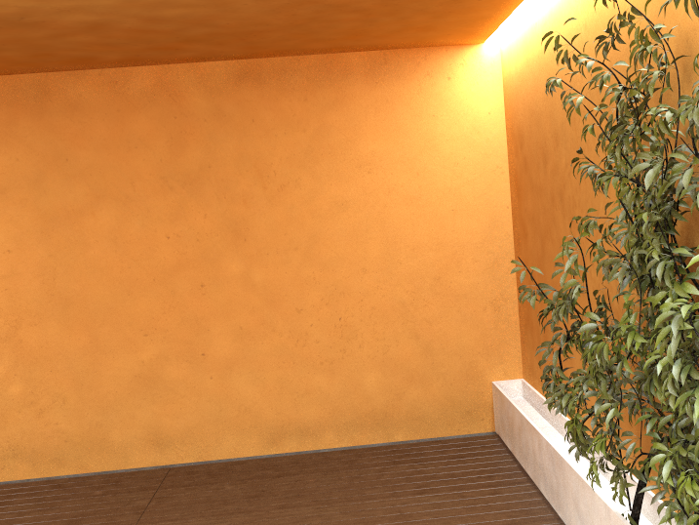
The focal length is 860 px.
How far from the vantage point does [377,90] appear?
21.5 feet

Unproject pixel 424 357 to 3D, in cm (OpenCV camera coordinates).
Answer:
(58, 74, 669)

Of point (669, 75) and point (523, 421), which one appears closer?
point (669, 75)

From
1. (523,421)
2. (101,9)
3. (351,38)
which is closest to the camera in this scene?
(101,9)

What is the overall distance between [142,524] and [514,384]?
2.95 m

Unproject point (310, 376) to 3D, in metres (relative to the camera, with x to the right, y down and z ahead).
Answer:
(-0.30, 0.88, 6.67)

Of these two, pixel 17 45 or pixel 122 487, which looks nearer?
pixel 17 45

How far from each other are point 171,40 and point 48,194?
167cm

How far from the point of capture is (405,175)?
660cm

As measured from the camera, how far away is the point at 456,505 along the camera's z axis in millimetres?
5148

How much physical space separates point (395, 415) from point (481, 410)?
0.68m

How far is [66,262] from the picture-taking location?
6579mm

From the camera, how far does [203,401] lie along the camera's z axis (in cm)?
667

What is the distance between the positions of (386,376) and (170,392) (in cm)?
165

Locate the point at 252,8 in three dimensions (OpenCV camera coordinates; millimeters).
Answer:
(-539, -1427, 4929)

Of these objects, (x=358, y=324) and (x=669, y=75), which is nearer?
(x=669, y=75)

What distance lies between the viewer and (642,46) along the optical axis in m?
3.11

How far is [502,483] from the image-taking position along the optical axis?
5.47 m

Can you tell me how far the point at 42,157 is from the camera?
257 inches

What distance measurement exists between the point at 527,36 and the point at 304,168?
1.93 meters

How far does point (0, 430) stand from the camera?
6647 mm

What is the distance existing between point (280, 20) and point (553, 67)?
1670 millimetres

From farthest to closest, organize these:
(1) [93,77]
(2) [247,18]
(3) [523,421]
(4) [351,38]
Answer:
(1) [93,77] → (4) [351,38] → (3) [523,421] → (2) [247,18]
